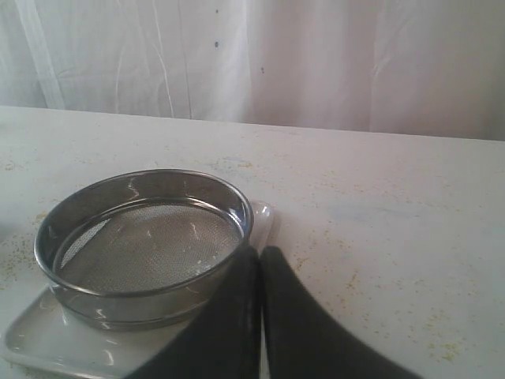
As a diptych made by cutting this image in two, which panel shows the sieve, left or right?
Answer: left
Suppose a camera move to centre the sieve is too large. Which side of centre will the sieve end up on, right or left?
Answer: right
